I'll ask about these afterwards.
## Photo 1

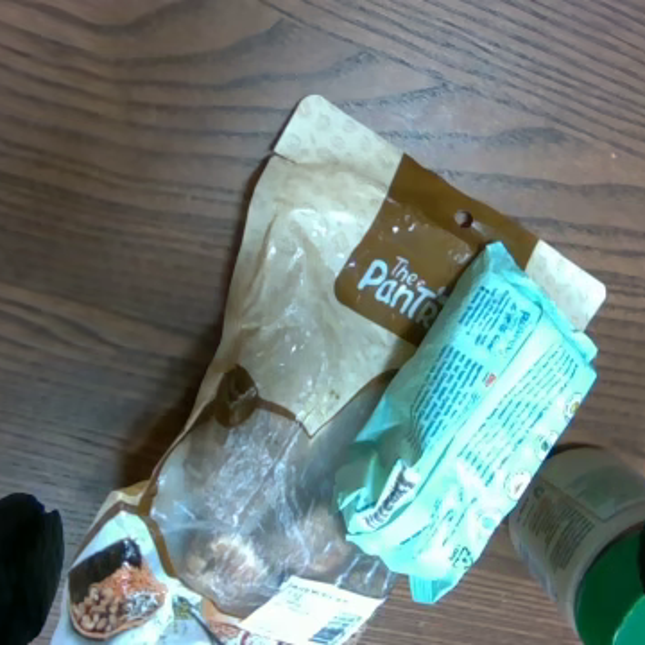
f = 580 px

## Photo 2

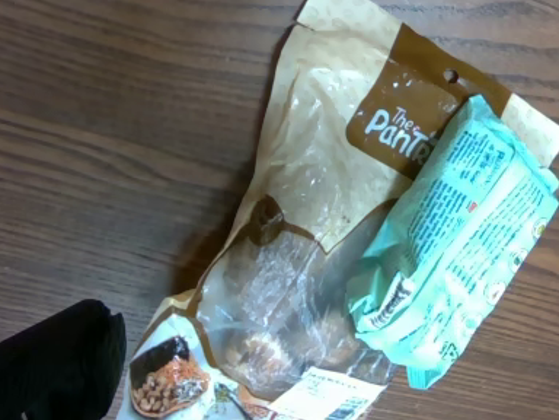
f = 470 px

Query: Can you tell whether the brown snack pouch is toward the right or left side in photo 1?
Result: left
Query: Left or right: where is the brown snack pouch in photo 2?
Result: right
